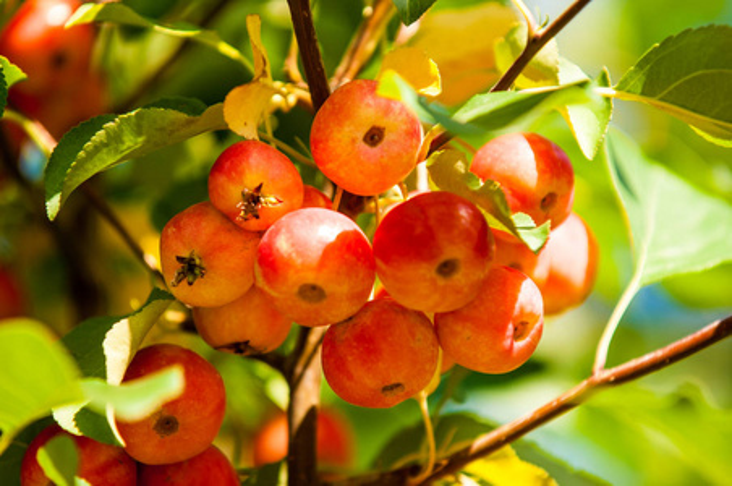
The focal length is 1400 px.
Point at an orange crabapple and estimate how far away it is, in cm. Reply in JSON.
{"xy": [433, 251], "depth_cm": 35.7}
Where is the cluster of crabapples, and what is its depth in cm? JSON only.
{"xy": [404, 258], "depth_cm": 35.7}
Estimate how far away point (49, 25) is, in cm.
49.9
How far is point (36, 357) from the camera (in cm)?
30.3
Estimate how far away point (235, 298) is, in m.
0.386
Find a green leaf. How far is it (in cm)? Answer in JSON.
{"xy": [122, 143], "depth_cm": 36.8}
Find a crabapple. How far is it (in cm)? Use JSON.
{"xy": [177, 413], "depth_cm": 37.4}
